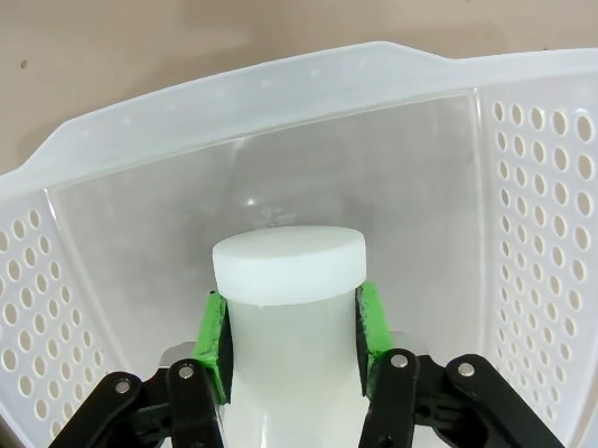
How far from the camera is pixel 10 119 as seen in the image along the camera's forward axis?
14.3cm

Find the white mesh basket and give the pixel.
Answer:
(265,89)

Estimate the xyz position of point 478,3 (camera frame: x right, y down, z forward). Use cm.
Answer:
(7.7, -9.2, 14.3)

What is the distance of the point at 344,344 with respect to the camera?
134mm

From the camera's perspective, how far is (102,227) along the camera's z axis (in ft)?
0.528

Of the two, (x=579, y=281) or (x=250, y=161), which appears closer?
(x=579, y=281)

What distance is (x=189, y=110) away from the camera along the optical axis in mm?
77

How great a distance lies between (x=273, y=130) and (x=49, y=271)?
0.365 feet

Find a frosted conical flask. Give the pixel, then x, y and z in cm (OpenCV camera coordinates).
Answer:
[287,267], at (-0.4, 1.3, 12.2)

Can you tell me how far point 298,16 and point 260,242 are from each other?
0.284ft

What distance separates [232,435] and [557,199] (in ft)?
0.477

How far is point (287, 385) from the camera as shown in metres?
0.130

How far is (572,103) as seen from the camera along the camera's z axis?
0.100m

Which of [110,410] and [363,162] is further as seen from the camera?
[363,162]

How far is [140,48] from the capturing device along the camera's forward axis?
14.0cm

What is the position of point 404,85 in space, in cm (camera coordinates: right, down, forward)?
(2.3, -2.9, 8.2)

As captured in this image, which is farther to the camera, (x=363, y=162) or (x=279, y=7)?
(x=363, y=162)

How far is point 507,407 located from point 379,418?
3.2cm

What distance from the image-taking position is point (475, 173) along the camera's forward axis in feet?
0.544
